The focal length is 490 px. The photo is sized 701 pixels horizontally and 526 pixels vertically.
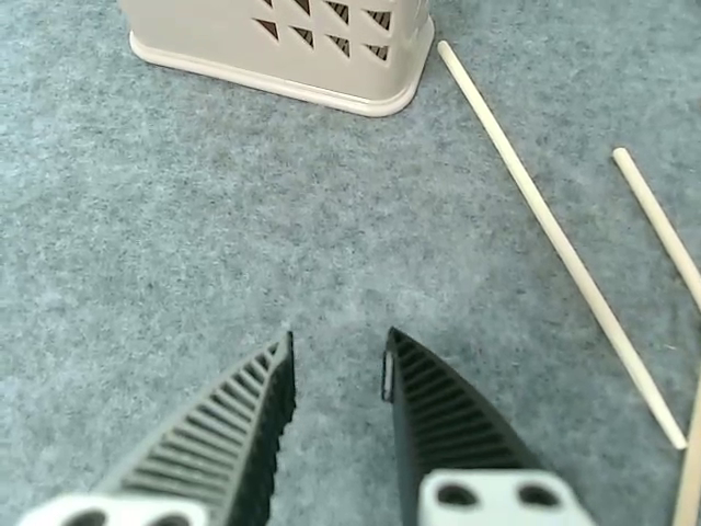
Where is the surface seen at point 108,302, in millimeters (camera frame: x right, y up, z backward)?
(-97, -15, -200)

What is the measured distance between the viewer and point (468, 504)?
74mm

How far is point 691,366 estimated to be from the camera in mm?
179

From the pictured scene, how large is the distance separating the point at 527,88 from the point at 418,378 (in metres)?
0.174

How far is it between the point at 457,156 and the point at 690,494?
0.150 m

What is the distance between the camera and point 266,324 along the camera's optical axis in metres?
0.193

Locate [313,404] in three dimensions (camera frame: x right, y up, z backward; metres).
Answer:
(-0.013, -0.051, -0.182)

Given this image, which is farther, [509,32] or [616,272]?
[509,32]

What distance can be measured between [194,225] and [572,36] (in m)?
0.197

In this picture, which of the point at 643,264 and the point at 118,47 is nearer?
the point at 643,264

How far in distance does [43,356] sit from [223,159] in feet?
0.355

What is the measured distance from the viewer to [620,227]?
200 millimetres

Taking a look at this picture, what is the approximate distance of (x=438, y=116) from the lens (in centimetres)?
22.5

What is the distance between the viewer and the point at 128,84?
0.788 feet

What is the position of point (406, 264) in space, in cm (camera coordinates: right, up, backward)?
(2.3, 0.0, -19.9)

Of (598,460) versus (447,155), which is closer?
(598,460)

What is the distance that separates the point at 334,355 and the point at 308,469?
0.041 metres

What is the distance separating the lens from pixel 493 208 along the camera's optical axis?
0.206 m

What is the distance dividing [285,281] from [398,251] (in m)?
0.047

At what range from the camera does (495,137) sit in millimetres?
216

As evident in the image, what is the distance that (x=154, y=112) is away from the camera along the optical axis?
0.234 metres
